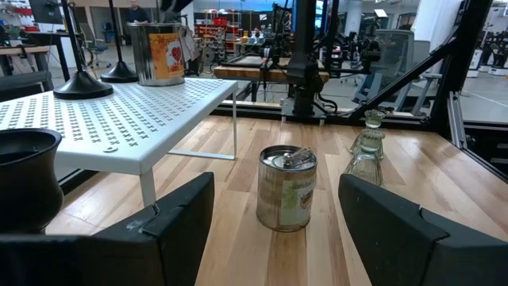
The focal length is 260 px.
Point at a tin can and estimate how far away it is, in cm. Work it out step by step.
Location: (288, 162)
Opposite edges: (282, 230), (289, 146)
Apparent size = √((289 - 282)² + (230 - 146)²) = 84 px
Real size ≈ 11.1 cm
Distance = focal length × real size / apparent size = 260 × 11.1 / 84 = 34.4 cm
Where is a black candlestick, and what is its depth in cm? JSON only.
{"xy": [121, 75], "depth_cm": 43.1}
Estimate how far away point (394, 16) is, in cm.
315.1
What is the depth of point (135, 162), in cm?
18.6
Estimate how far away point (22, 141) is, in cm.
18.7
